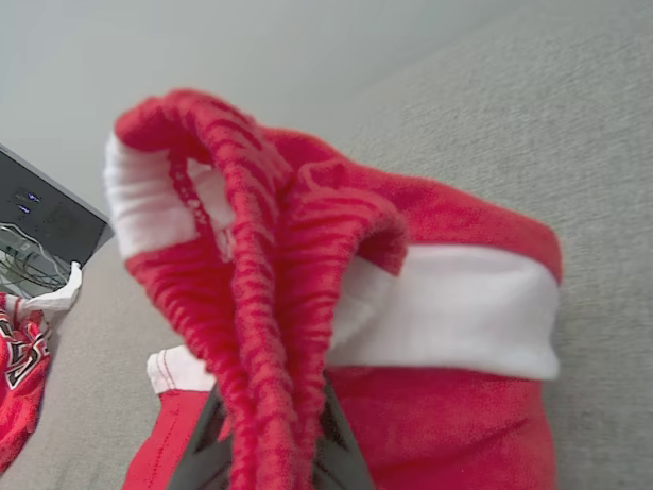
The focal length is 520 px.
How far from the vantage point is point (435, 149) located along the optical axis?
0.872 ft

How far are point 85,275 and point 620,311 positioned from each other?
22.10 inches

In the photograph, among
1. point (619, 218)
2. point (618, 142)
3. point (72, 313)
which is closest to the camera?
point (619, 218)

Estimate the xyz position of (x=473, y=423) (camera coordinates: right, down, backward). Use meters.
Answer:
(0.031, 0.039, -0.113)

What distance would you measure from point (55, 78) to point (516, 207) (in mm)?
811

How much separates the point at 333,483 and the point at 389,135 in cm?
25.7

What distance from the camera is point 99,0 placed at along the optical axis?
2.254ft

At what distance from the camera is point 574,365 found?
15.6 cm

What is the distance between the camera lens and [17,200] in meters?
1.72

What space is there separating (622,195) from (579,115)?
49 millimetres

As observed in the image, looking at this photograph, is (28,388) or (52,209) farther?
(52,209)

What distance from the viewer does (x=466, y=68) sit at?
0.31 meters

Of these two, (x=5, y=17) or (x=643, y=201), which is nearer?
(x=643, y=201)

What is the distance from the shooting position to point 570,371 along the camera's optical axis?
15.5 centimetres

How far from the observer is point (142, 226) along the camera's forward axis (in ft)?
0.28

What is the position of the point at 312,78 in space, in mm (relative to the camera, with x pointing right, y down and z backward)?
(-21, -213, -720)

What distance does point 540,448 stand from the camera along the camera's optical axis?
0.406 feet

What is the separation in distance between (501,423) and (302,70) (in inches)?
25.90

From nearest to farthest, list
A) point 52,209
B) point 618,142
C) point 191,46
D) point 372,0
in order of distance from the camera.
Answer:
point 618,142 → point 372,0 → point 191,46 → point 52,209

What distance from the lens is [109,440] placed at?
1.009 ft

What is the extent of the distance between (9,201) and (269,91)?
136.7cm

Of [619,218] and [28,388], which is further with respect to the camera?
[28,388]

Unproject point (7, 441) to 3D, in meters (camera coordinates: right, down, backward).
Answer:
(-0.270, 0.165, -0.398)
